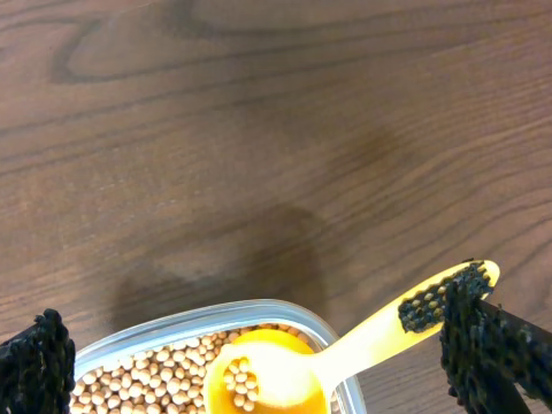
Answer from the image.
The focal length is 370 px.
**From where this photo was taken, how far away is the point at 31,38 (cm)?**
I'd say 25.5 centimetres.

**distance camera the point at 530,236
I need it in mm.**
Roughly 273 millimetres.

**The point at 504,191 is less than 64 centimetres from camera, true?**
yes

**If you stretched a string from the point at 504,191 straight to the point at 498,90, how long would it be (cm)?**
Straight line: 7.3 centimetres.

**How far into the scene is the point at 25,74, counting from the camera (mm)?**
Somewhere near 253 millimetres.

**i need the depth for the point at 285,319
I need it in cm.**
The depth is 18.4 centimetres.

